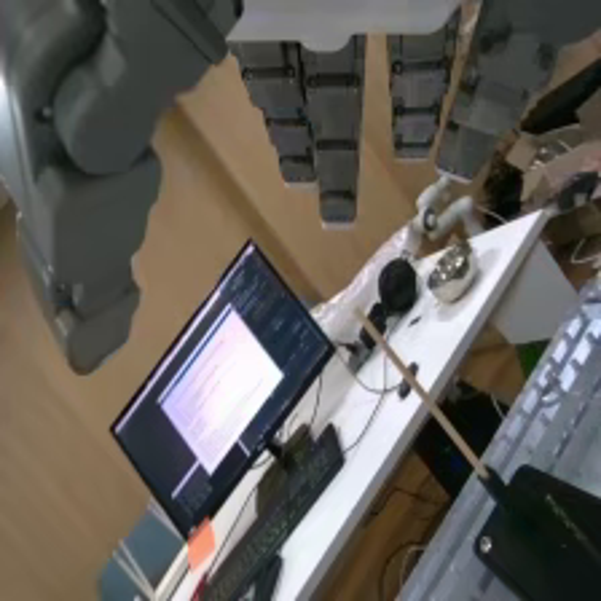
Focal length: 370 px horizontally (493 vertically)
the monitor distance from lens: 97.9 cm
